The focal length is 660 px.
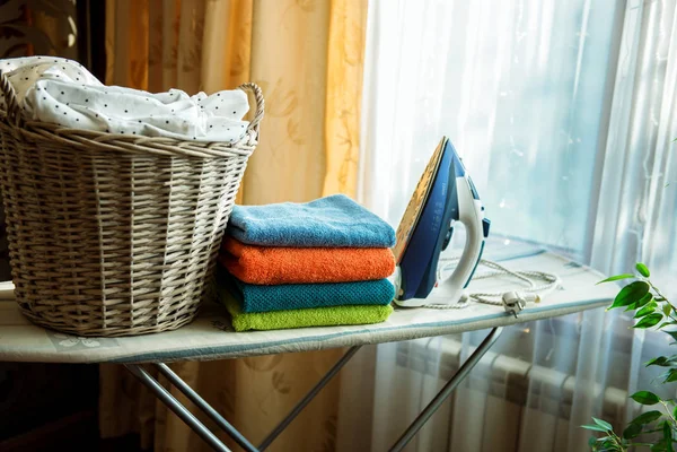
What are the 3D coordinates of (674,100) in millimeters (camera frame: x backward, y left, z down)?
(-1046, -533, -200)

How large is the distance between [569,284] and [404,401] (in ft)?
1.61

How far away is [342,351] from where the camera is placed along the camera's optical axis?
151cm

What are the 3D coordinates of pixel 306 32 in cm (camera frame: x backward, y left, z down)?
(-138, 7, -41)

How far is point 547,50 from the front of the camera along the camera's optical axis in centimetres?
120

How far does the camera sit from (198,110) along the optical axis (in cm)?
76

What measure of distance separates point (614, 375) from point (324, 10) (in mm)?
893

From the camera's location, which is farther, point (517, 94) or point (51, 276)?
point (517, 94)

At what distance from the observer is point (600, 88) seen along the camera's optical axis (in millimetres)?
1167

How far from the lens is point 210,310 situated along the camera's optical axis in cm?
89

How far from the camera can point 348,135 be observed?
1.39 meters

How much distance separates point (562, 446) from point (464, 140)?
599 millimetres

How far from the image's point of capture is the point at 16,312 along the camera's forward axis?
2.67 ft

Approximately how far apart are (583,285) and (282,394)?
28.2 inches

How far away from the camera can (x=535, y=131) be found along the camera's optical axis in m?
1.23

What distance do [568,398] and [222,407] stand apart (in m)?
0.82

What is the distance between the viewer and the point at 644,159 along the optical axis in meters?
1.09

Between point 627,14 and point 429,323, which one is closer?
point 429,323

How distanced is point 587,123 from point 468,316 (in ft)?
1.61

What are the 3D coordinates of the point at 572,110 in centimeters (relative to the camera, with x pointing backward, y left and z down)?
(-119, -42, -21)

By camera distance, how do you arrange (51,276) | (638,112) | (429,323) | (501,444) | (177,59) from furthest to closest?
(177,59) → (501,444) → (638,112) → (429,323) → (51,276)

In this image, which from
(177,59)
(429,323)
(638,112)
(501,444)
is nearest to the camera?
(429,323)
